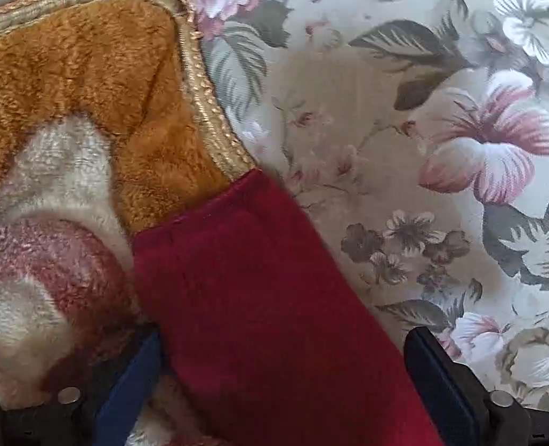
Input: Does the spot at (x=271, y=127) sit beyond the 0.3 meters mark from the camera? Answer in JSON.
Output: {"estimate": false}
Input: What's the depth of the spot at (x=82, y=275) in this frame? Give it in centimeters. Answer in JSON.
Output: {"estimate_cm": 10.5}
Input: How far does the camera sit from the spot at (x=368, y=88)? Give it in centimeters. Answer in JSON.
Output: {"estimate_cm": 12.1}
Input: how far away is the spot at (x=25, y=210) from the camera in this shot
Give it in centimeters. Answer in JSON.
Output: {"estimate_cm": 10.2}
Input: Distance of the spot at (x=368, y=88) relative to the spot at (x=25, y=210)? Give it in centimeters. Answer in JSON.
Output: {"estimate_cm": 14.5}
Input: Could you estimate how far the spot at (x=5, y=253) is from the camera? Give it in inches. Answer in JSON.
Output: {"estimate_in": 3.5}
